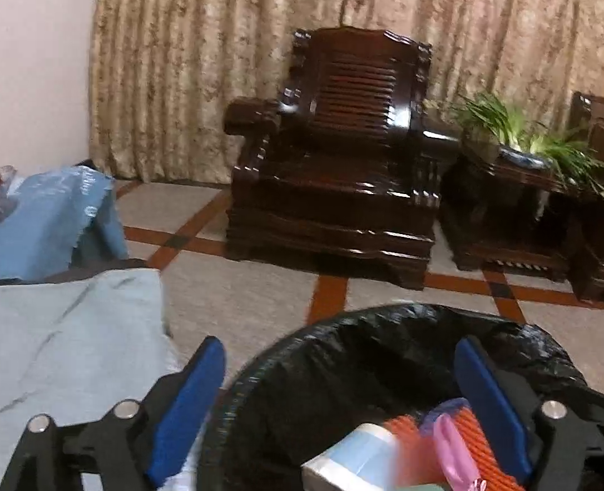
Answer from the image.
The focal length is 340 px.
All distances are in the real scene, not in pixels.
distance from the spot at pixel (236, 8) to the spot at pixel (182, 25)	0.4 metres.
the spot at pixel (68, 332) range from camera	0.3 metres.
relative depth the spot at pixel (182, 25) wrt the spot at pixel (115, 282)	1.4 metres.
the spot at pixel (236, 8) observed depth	1.7 metres.
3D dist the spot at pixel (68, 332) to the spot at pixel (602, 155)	2.3 metres.
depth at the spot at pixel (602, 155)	1.3 metres.
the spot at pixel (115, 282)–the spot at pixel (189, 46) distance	2.0 metres.
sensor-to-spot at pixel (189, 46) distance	1.8 metres.
